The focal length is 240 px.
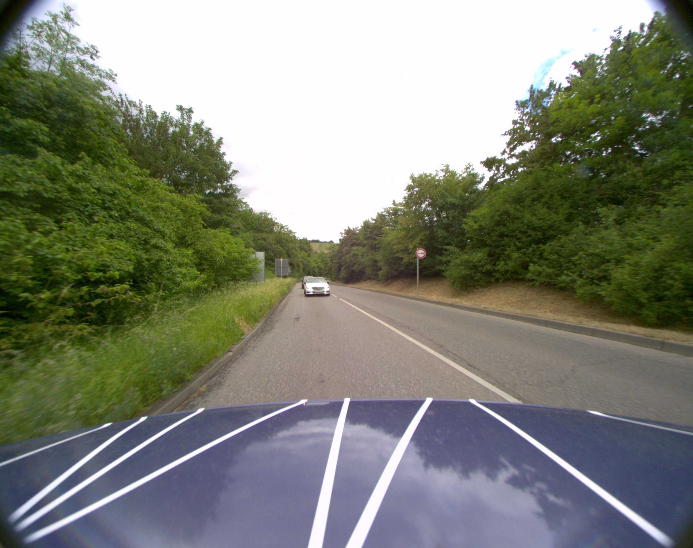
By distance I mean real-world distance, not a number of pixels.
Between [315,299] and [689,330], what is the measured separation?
15284mm

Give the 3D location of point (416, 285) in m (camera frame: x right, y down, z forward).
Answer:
(5.31, 0.66, 18.73)

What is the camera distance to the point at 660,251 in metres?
5.29

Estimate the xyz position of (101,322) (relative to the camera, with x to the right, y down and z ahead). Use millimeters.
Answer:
(-5758, 1077, 5689)

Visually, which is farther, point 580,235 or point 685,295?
point 580,235

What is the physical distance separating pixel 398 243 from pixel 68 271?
16.6 metres

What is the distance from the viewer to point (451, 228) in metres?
15.1

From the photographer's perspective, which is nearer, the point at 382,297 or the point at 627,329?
the point at 627,329

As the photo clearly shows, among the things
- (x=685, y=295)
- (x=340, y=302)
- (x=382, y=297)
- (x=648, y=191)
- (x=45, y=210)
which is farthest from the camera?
(x=382, y=297)

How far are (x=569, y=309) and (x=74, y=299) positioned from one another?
38.3ft

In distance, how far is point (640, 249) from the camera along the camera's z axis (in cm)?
582

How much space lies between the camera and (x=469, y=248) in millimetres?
14178

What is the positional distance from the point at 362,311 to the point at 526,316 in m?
5.95

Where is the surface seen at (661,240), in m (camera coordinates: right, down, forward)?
(7.45, -0.86, 5.78)

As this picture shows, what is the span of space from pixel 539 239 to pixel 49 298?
1247 cm

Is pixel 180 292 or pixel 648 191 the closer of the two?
pixel 180 292

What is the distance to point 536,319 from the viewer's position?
23.3 feet

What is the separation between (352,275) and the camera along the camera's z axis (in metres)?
41.1

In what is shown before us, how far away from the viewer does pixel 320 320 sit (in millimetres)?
9078

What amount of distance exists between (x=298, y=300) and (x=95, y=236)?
40.4ft

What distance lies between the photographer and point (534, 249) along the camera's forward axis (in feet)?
29.3

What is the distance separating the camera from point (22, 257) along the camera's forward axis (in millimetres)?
2949

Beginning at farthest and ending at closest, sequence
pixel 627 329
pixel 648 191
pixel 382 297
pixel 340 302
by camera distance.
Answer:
pixel 382 297, pixel 340 302, pixel 648 191, pixel 627 329
